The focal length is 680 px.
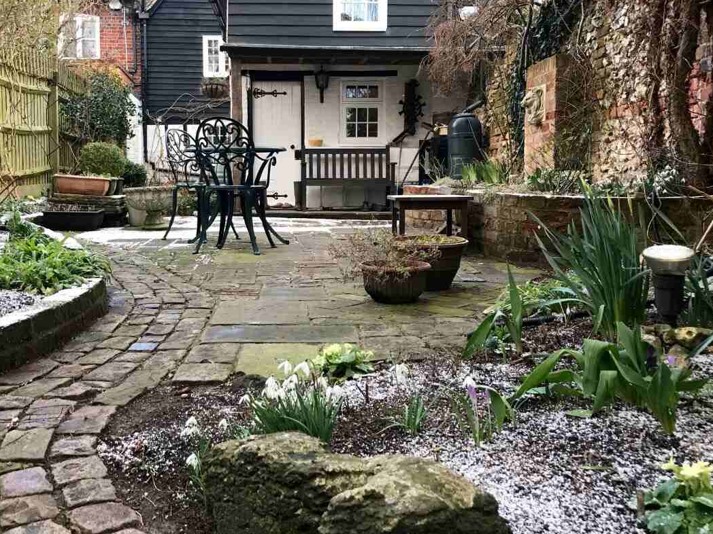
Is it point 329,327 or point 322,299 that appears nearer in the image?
point 329,327

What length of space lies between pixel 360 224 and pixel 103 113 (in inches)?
174

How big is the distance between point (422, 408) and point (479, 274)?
131 inches

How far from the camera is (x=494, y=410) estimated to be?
1852mm

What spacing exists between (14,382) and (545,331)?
7.30ft

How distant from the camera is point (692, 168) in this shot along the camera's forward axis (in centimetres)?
518

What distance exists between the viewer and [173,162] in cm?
1082

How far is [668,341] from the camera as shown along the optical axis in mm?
2445

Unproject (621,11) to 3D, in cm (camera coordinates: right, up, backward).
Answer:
(240, 231, -623)

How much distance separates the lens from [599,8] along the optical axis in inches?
263

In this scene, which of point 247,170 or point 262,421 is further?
point 247,170

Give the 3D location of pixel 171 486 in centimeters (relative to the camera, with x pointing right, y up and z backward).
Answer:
(-51, -61, -190)

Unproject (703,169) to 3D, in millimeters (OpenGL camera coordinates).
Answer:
(2635, 741, -5229)

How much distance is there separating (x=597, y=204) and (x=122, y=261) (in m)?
4.30

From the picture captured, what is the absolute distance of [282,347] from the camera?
3252mm

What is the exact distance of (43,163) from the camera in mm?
9319

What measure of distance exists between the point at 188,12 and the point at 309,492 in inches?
706

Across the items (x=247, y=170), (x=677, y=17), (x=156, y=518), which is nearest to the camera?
(x=156, y=518)

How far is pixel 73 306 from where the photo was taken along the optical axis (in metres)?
3.41

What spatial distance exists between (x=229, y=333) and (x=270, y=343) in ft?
0.99

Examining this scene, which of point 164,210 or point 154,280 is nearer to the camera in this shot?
point 154,280

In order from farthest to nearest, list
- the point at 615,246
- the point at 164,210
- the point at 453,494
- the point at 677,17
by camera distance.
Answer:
the point at 164,210 > the point at 677,17 > the point at 615,246 > the point at 453,494

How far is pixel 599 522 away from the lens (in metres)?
1.53
